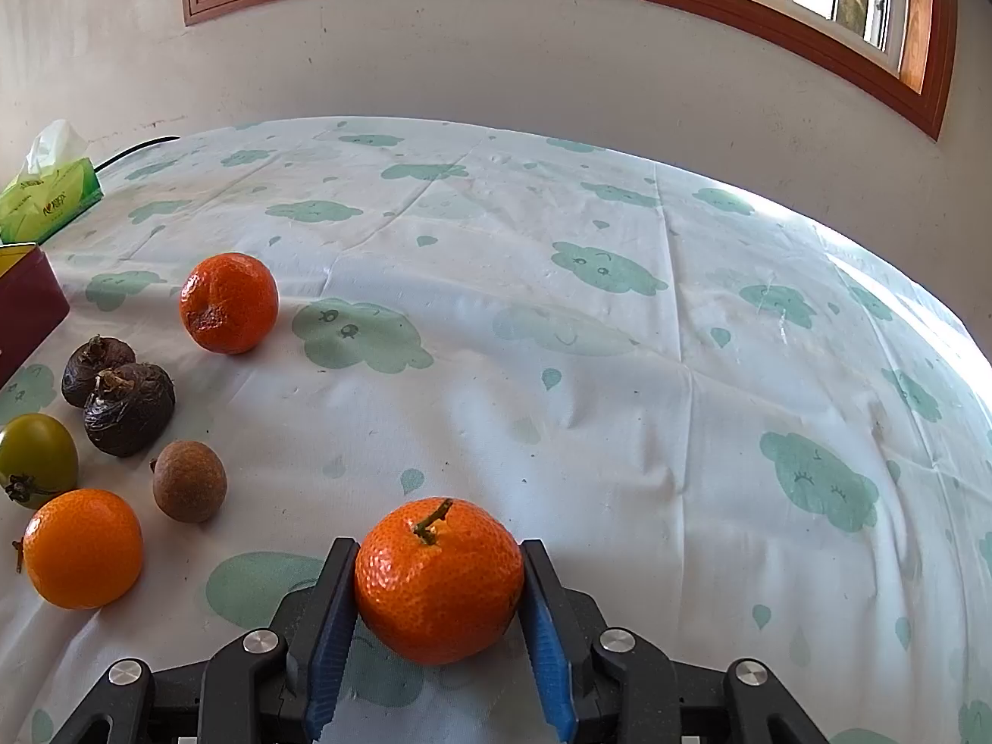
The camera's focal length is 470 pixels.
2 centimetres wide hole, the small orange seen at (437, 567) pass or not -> no
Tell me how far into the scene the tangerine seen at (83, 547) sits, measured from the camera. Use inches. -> Approximately 3.9 inches.
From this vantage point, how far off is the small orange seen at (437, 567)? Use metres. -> Roughly 0.093 metres.
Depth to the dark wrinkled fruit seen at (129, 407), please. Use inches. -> Looks like 5.5 inches.
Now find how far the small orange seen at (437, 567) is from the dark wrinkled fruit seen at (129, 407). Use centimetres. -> Just about 12.3 centimetres.
